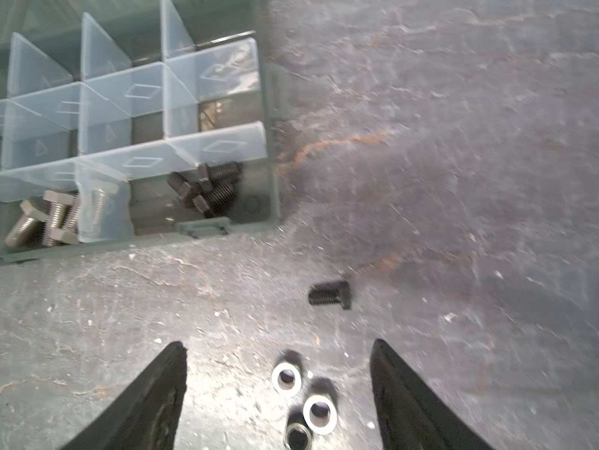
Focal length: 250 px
(1) Would you say the spot at [494, 432] is behind the spot at [118, 50], depth-wise, from the camera's view? Reply YES or NO.
Solution: NO
(2) What's the z-distance of the spot at [371, 428] from the camera? Round it. Spell it out.
Solution: Twenty centimetres
(3) Find the distance between the spot at [39, 117] and the camera. Round it. Spell it out.
Solution: Twenty-one centimetres
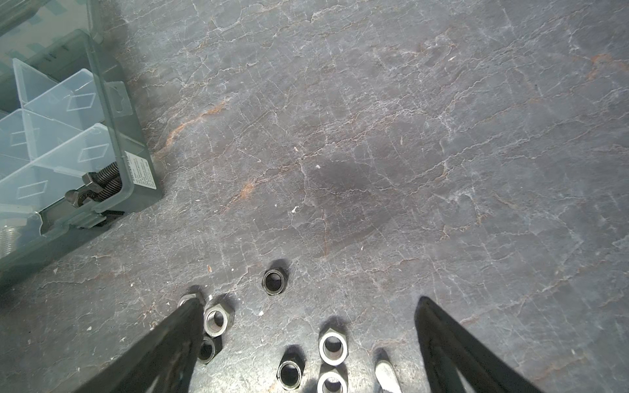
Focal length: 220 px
(4) Would you say the spot at [384, 265] is behind the spot at [279, 30], depth-wise, from the camera's view? Reply YES or NO.
Solution: NO
(5) What's the z-distance of the spot at [348, 179] from the camera? Round it. Spell it out.
Solution: Twenty-two centimetres
(6) Find the distance between the spot at [551, 192] and the camera. Round it. Spell it out.
Solution: Nineteen centimetres
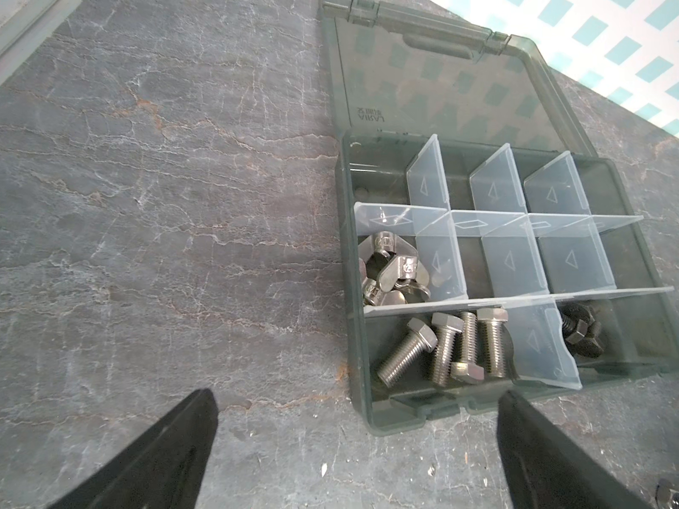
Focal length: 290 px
(7) Would you say the spot at [333, 50] is behind the spot at [134, 251], depth-wise, from the camera's view? Reply YES or NO.
Solution: YES
(8) What's the z-distance of the spot at [175, 370] from the camera? Round it. Spell it out.
Solution: Nineteen centimetres
(9) Find the distance between the spot at [352, 345] and the camera. Round it. Spell it out.
Solution: Twenty centimetres
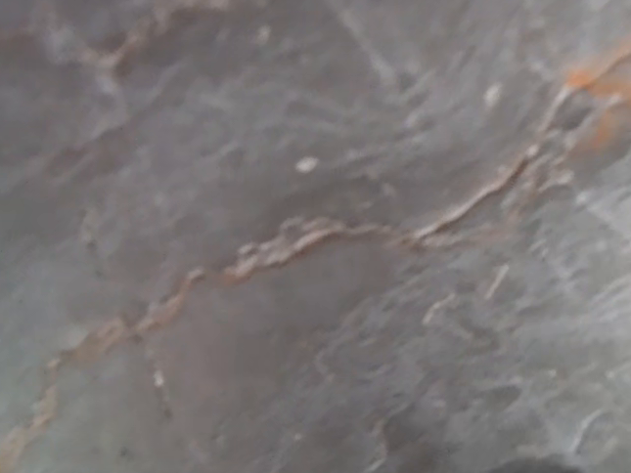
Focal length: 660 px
(10) What's the z-distance of the spot at [22, 25] from the camera? Round it. Spell it out.
Solution: Eight centimetres
(11) Find the distance between the spot at [342, 186] and the camera. Round it. Spell it out.
Solution: Eight centimetres
